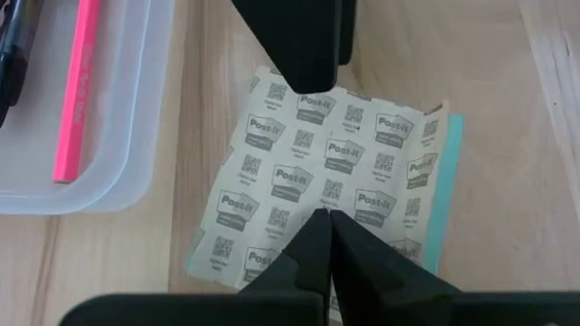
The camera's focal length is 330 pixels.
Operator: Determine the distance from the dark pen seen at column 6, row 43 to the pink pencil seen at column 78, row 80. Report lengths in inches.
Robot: Close to 1.2 in.
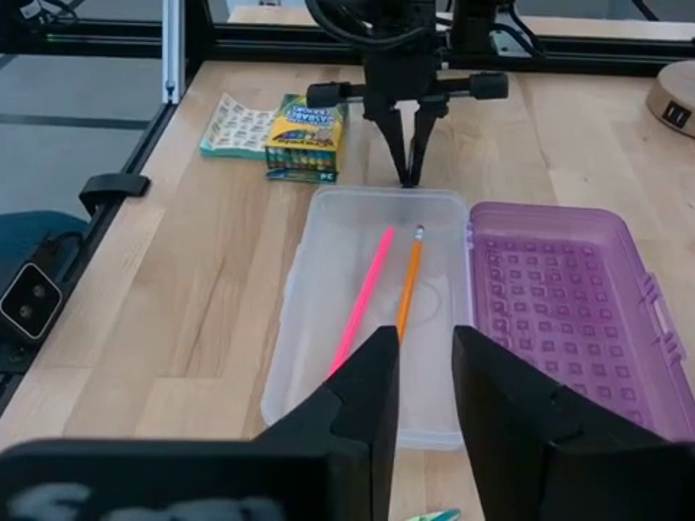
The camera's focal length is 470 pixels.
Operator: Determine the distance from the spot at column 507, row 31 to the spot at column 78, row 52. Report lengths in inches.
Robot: Close to 22.1 in.
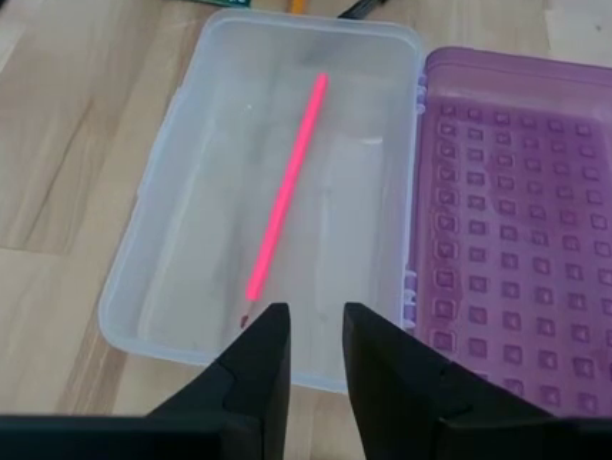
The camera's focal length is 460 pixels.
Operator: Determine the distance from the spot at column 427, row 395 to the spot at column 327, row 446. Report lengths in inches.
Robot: Close to 6.4 in.
